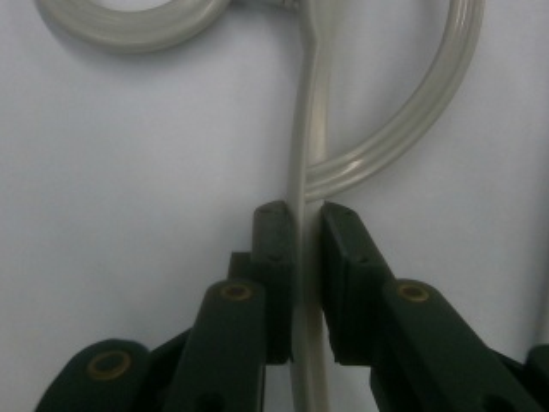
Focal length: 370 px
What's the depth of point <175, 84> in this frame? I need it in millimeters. Roughly 118 millimeters from the viewpoint.
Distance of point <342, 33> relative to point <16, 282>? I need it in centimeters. Close to 12.4 centimeters.
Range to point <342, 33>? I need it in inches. Around 4.6 inches.
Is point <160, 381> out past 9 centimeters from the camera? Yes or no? No
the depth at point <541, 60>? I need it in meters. I'd say 0.130 meters.
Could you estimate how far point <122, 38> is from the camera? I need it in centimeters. It's roughly 9.8 centimeters from the lens.
